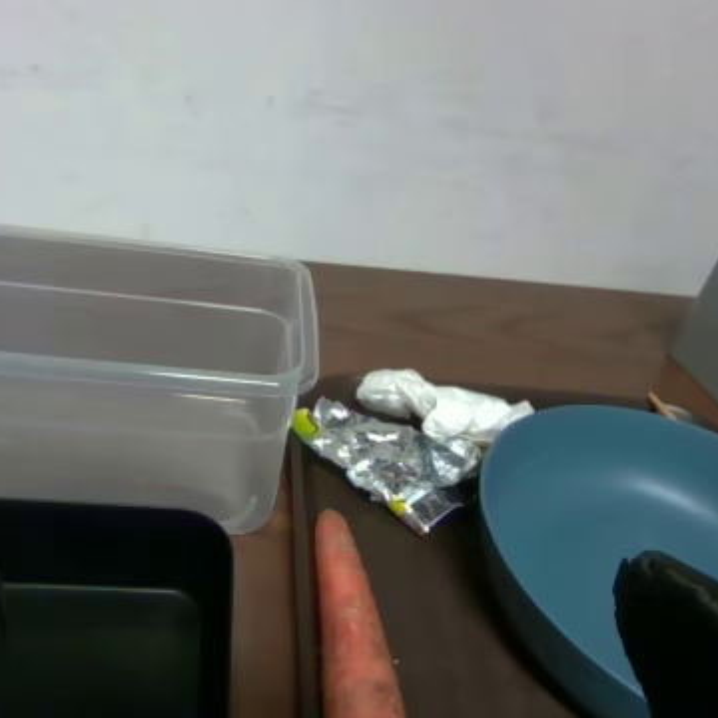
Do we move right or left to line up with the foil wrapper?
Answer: Right
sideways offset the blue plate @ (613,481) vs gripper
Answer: Right: 169 millimeters
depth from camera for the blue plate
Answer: 365 millimeters
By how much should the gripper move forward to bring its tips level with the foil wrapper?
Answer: 218 millimeters
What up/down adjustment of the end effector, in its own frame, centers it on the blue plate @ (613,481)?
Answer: Down: 150 millimeters
